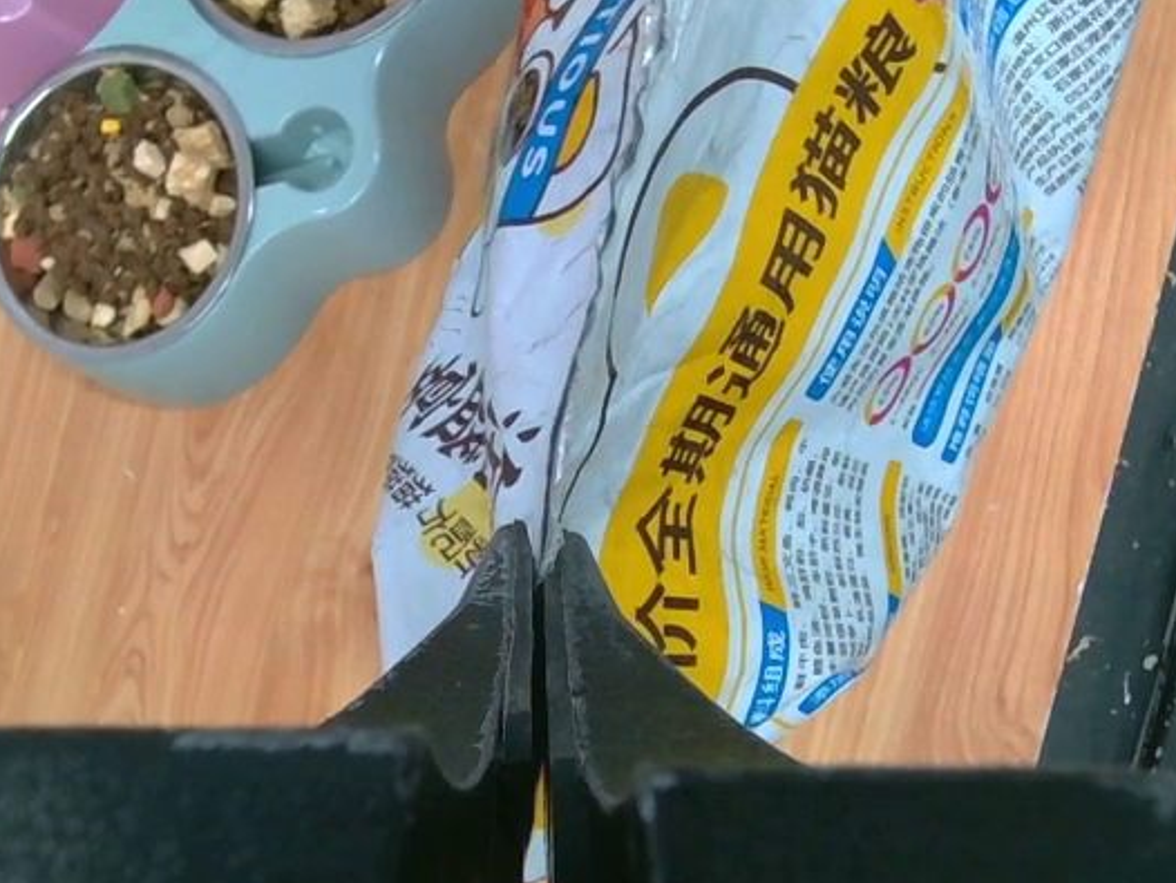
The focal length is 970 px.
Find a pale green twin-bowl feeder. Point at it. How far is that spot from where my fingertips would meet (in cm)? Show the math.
Where the fingertips would meet: pixel (540, 547), depth: about 14.9 cm
Pale green twin-bowl feeder: pixel (338, 101), depth: about 38.2 cm
Forward = object depth - fingertip depth = 38.2 - 14.9 = 23.3 cm
Right of the fingertips: about -8.2 cm
Down from the fingertips: about -14.9 cm
Total distance = sqrt(forward^2 + right^2 + down^2) = sqrt(23.3^2 + (-8.2)^2 + (-14.9)^2) = 28.8 cm
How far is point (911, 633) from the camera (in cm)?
37.6
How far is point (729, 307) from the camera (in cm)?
15.7
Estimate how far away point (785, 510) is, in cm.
19.5
